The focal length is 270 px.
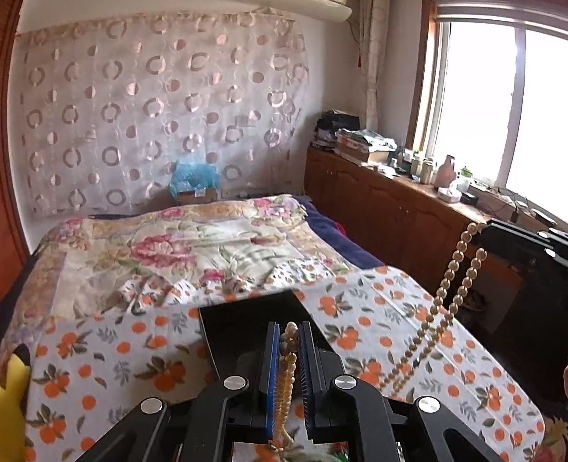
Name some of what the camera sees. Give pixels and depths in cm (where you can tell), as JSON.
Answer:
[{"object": "long pearl necklace", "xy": [283, 381]}, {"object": "black open box", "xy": [246, 320], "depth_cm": 33.3}, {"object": "cloth", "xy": [115, 359], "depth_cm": 26.8}, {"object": "wooden cabinet", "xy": [399, 210], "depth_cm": 151.7}]

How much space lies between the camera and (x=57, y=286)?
675 mm

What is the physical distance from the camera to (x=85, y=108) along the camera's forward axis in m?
1.358

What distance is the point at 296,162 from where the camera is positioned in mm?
2306

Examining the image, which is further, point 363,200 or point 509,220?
point 363,200

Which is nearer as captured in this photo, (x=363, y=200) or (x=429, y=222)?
(x=429, y=222)

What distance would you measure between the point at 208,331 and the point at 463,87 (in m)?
2.152

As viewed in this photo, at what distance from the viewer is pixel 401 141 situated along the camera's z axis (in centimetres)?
188.4

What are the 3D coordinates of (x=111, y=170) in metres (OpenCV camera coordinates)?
(-1.256, -0.479, 1.649)

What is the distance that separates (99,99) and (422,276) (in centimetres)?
240.0

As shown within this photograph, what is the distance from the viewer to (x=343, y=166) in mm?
1937

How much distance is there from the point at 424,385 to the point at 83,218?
1521 millimetres

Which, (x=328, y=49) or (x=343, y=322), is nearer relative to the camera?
(x=343, y=322)

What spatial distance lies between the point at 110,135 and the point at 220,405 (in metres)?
2.053

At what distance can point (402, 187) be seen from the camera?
1484 mm

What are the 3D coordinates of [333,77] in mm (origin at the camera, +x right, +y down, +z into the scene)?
(425, -1367, 2086)

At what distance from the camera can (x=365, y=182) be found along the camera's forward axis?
5.766 feet

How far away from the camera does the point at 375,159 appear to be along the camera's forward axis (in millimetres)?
1771
